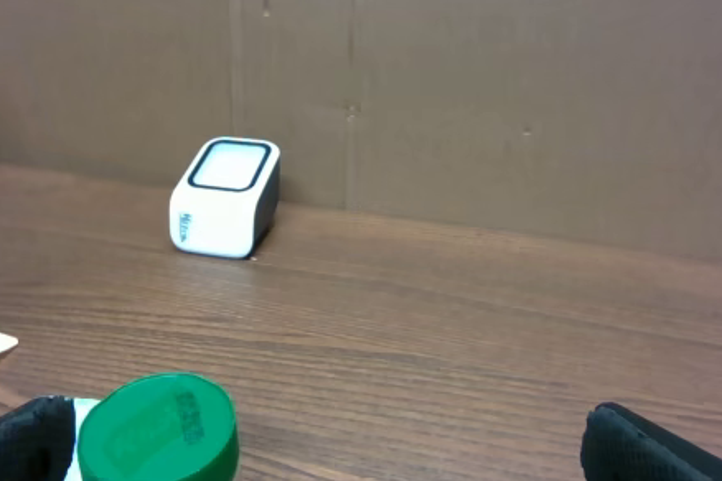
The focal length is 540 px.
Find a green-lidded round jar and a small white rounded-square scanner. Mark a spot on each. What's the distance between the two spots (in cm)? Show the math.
Green-lidded round jar: at (157, 437), depth ≈ 22.3 cm
Small white rounded-square scanner: at (226, 193), depth ≈ 52.4 cm
Gap in the image plane ≈ 12.7 cm
Depth gap = 52.4 − 22.3 = 30.1 cm
Straight-line distance = √(gap in the image plane² + depth gap²) = √(12.7² + 30.1²) = 32.7 cm
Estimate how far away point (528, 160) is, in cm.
56.9
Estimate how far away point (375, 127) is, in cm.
60.2
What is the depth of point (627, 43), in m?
0.50
